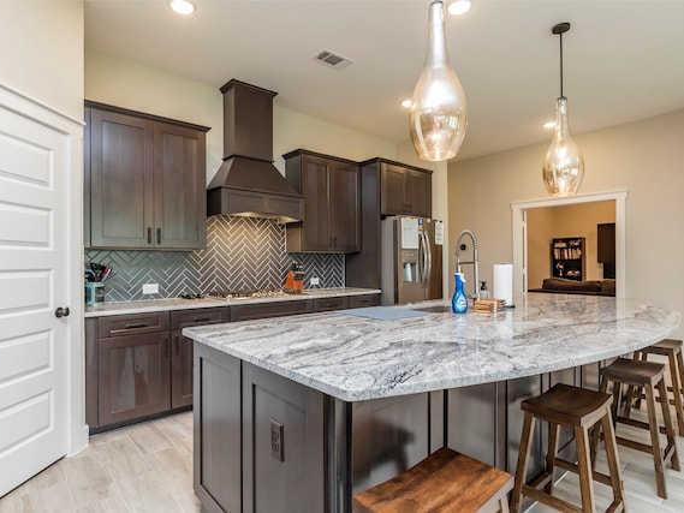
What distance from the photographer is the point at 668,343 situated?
300cm

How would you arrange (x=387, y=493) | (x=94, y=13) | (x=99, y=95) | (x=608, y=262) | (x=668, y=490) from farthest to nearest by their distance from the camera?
(x=608, y=262) > (x=99, y=95) > (x=94, y=13) > (x=668, y=490) > (x=387, y=493)

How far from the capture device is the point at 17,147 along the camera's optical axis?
2.07m

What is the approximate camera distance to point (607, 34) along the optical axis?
3048mm

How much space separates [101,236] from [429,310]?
8.28 ft

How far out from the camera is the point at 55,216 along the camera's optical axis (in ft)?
7.61

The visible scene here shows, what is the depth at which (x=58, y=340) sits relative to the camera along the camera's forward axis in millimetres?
2346

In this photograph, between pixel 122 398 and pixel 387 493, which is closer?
pixel 387 493

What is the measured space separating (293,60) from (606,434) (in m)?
3.41

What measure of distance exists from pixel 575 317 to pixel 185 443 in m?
2.60

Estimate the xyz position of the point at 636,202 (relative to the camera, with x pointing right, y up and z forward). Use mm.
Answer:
(3668, 674, 4980)

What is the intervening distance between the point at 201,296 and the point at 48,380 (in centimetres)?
153

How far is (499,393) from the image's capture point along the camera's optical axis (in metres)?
1.82

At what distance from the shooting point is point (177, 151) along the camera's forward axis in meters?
3.32

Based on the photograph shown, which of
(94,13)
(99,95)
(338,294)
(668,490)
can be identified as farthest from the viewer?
(338,294)

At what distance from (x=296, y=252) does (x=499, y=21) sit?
2.96 metres

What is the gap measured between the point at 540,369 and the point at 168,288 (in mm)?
3270

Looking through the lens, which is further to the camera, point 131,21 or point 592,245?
point 592,245

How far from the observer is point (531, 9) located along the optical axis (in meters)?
2.73

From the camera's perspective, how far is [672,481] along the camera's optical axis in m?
2.27

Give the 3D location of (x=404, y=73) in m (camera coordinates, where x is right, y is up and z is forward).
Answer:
(0.58, 1.72, 3.68)

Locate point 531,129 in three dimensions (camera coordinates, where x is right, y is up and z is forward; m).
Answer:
(2.50, 1.68, 5.20)

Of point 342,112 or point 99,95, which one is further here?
point 342,112
